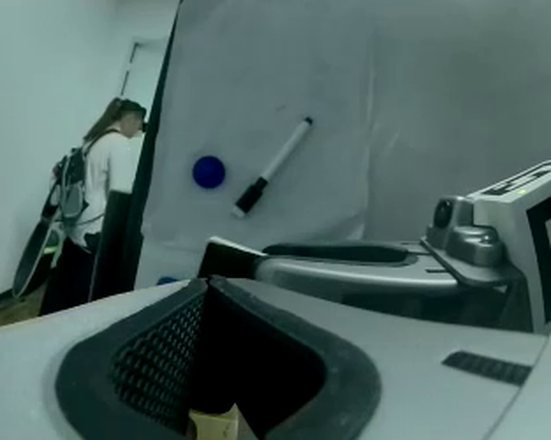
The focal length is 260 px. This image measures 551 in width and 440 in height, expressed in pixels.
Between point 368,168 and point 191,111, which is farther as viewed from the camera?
point 368,168

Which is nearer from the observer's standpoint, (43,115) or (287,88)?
(287,88)

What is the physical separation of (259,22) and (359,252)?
0.751 feet

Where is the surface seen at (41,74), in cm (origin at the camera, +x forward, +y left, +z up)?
(109.9, 149.1, 88.5)

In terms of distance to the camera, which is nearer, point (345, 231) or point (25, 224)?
point (345, 231)

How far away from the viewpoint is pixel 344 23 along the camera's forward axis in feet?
0.78

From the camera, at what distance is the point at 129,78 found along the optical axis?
1843 millimetres

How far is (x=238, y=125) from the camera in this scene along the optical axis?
0.24 meters

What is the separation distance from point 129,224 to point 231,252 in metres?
0.12

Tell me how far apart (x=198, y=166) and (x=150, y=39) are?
7.918 feet

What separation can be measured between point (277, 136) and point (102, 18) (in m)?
2.48

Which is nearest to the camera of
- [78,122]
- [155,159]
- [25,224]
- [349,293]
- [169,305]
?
[169,305]

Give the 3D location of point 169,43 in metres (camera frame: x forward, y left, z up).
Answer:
(0.207, 0.097, 0.172)

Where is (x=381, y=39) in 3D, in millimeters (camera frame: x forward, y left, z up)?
(263, -133, 194)

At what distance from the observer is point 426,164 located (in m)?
0.29

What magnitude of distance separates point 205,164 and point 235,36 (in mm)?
134

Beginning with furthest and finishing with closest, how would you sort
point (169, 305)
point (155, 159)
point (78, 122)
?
1. point (78, 122)
2. point (155, 159)
3. point (169, 305)

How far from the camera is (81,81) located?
155.4 cm

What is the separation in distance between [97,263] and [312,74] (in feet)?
0.91

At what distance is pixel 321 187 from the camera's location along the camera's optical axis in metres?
0.26

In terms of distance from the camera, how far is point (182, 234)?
23.6 centimetres

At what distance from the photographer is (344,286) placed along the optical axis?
137mm

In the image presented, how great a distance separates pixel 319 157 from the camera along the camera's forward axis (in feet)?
0.85
